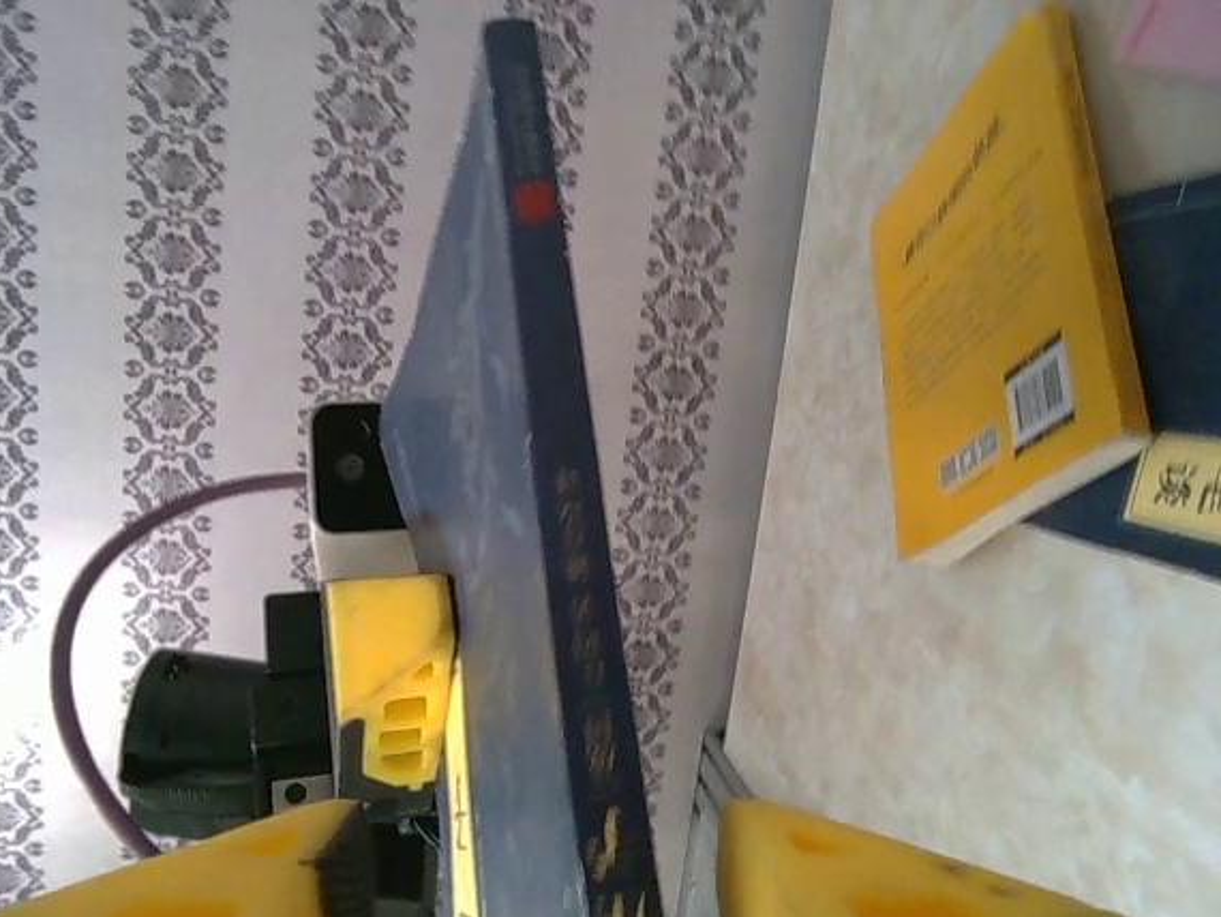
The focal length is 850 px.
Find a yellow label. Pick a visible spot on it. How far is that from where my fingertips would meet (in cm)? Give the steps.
Where the fingertips would meet: at (543, 841), depth ~ 9.3 cm
Yellow label: at (1181, 483), depth ~ 27.4 cm
Forward = object depth - fingertip depth = 27.4 - 9.3 = 18.1 cm
Right of the fingertips ~ 21.1 cm
Down from the fingertips ~ -4.9 cm
Distance = sqrt(forward**2 + right**2 + down**2) = sqrt(18.1**2 + 21.1**2 + (-4.9)**2) = 28.2 cm
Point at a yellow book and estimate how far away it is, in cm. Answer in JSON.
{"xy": [1010, 281], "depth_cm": 34.9}
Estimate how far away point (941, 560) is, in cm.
40.1
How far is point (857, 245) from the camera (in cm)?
54.0
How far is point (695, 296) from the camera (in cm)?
68.8
